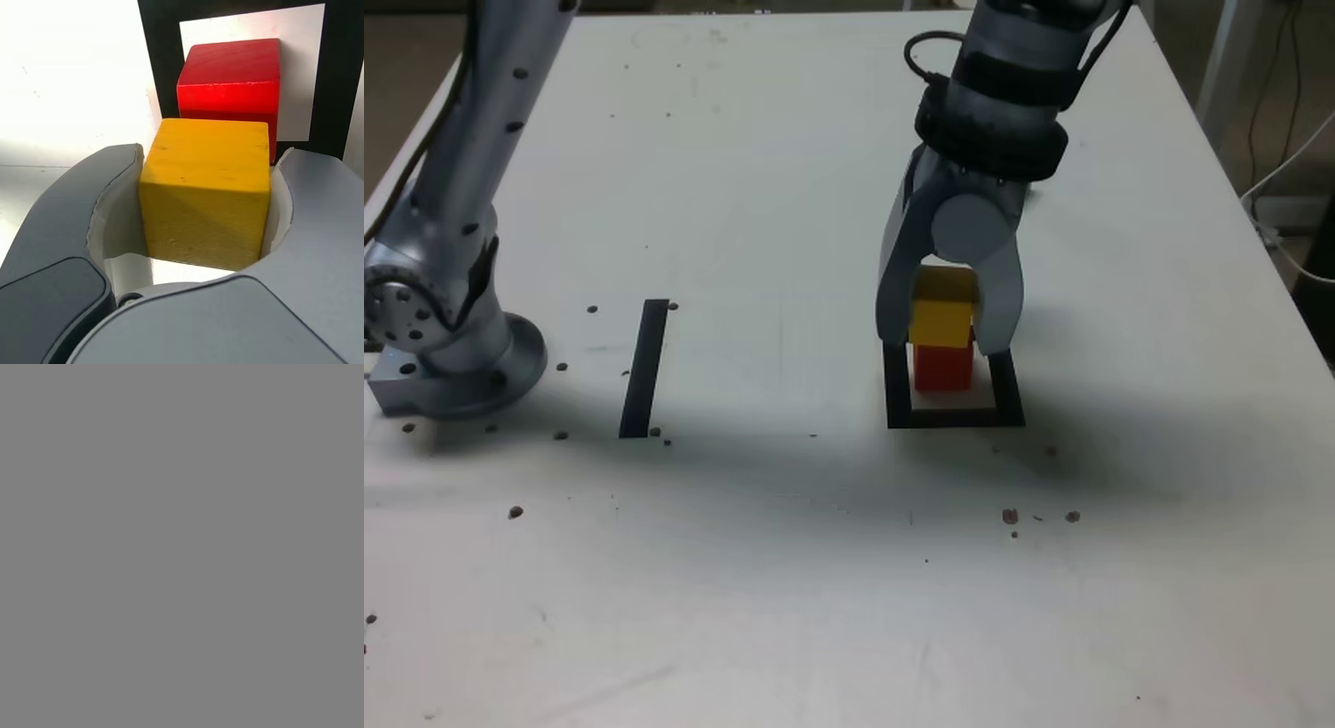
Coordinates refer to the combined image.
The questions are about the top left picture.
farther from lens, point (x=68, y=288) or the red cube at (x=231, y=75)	the red cube at (x=231, y=75)
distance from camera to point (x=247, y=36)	0.160 metres
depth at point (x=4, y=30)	0.177 metres
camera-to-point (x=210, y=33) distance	0.161 metres
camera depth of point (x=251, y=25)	0.156 metres
